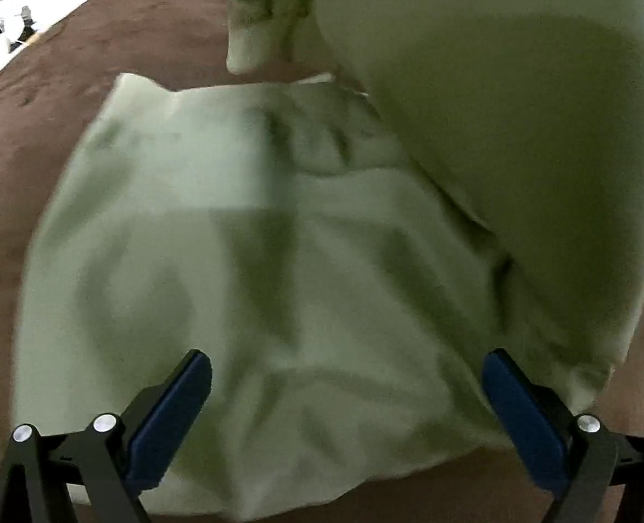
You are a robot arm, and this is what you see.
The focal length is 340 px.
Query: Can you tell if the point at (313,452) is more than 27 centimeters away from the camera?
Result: No.
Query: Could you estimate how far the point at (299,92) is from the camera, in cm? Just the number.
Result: 25.3
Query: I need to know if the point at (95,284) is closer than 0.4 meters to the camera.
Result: Yes.
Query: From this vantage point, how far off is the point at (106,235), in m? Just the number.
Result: 0.170
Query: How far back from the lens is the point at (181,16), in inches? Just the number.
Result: 18.0
